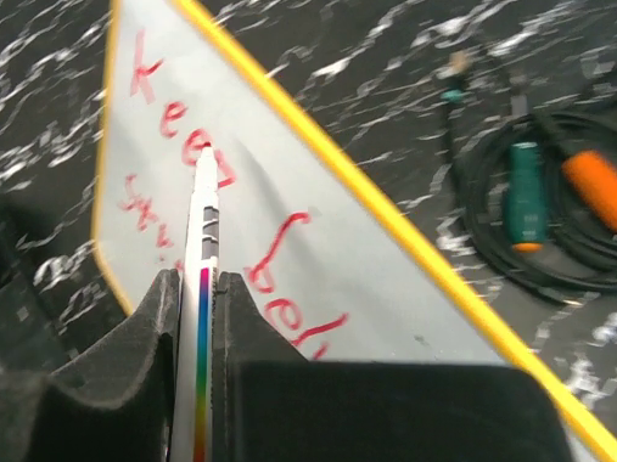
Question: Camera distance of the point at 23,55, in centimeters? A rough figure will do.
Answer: About 55 cm from the camera.

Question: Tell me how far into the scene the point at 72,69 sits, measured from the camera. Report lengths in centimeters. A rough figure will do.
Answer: It's 54 cm away.

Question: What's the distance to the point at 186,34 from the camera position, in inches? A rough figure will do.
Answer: Depth: 10 in.

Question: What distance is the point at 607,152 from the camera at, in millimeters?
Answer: The depth is 432 mm.

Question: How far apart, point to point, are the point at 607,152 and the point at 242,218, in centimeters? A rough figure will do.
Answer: That's roughly 31 cm.

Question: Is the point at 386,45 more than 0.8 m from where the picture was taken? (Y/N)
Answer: N

